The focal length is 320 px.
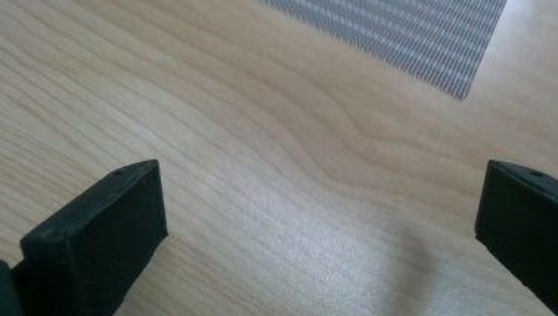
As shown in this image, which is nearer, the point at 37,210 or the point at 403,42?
the point at 37,210

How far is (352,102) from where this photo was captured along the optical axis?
0.459ft

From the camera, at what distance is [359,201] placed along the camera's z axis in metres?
0.119

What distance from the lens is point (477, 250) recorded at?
11.3 centimetres

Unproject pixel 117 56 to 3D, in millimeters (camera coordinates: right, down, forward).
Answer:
(-72, -45, 144)

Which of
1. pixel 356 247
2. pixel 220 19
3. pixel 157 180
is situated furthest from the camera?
pixel 220 19

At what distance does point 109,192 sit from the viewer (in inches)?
2.66

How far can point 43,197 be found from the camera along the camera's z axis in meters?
0.113

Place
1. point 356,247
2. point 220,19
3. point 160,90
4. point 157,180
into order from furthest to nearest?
point 220,19
point 160,90
point 356,247
point 157,180

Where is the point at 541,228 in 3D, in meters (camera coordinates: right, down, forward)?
(0.055, 0.015, 0.065)

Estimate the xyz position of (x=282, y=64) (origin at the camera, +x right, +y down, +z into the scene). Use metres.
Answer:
(0.002, -0.043, 0.148)

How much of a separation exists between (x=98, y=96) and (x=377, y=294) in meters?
0.131

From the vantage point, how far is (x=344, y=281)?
0.347 feet

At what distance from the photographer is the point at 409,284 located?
10.6cm

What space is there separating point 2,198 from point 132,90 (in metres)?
0.058

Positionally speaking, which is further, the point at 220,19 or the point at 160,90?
the point at 220,19

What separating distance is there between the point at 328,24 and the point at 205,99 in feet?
0.249

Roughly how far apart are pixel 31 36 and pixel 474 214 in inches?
8.01

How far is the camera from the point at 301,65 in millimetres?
148

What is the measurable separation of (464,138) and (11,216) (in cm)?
17.3

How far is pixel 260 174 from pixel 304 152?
2.0 cm

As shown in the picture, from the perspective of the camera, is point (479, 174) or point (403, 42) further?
point (403, 42)

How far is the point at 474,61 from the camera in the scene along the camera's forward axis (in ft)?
0.512
